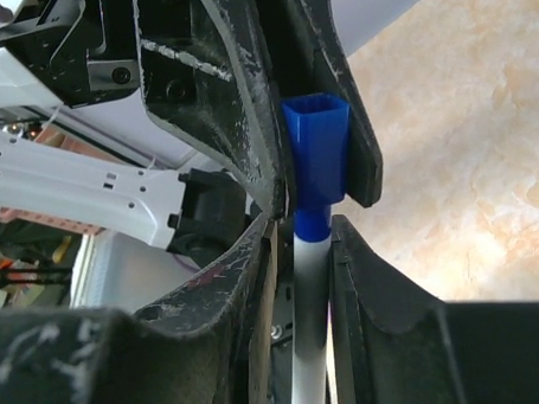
To fit around the blue square-ended plastic cap at (318, 117), the fingers should spread 0.01 m.
